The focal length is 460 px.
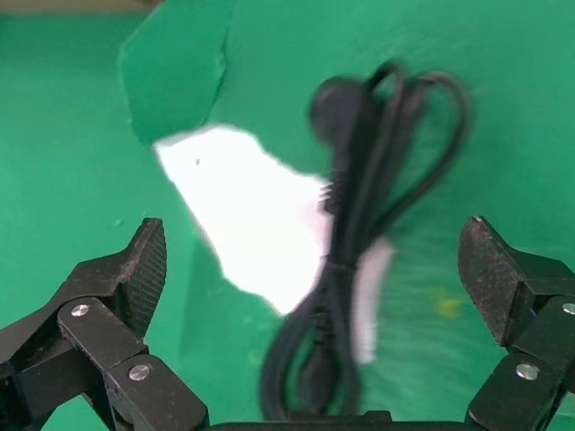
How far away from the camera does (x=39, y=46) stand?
330 mm

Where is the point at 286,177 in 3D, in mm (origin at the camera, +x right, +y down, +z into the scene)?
(-1, -22, 262)

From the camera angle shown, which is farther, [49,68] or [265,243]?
[49,68]

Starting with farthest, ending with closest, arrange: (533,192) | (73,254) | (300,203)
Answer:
(73,254) > (300,203) > (533,192)

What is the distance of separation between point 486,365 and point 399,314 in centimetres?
4.7

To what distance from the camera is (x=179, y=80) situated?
28.6 centimetres

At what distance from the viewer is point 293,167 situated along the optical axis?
26.0cm

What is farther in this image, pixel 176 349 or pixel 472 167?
pixel 176 349

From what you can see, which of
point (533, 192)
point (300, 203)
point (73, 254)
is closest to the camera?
point (533, 192)

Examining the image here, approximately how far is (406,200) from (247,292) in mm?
106

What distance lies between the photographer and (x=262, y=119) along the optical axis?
26.7 cm

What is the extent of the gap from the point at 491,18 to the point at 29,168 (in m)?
0.32

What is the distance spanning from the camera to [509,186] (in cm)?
22.2

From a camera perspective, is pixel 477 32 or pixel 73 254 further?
pixel 73 254

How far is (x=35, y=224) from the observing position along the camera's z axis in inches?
13.03

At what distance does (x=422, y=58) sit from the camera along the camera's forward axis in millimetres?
235

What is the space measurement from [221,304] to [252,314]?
0.02 m

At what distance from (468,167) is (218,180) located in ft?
0.46

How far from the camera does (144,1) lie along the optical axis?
0.28m

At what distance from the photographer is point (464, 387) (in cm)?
22.9

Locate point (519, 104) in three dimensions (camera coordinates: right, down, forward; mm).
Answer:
(113, -54, 220)

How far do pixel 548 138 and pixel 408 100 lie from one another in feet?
0.22

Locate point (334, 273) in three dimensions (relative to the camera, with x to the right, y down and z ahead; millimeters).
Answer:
(24, 30, 237)
